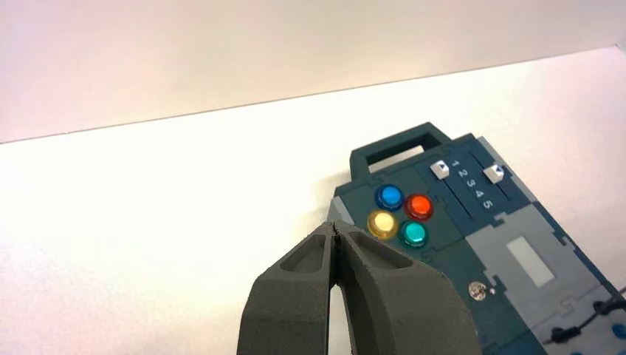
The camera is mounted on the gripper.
> What is the distance between the camera and the spot at [366, 107]?
Its depth is about 52.6 centimeters.
> the depth at the spot at [206, 15]?
37.5 centimeters from the camera.
> Estimate the distance between the camera and the spot at [398, 297].
7.4 centimeters or so.
> Estimate the camera's range to the spot at [395, 194].
It's about 35.0 centimeters away.
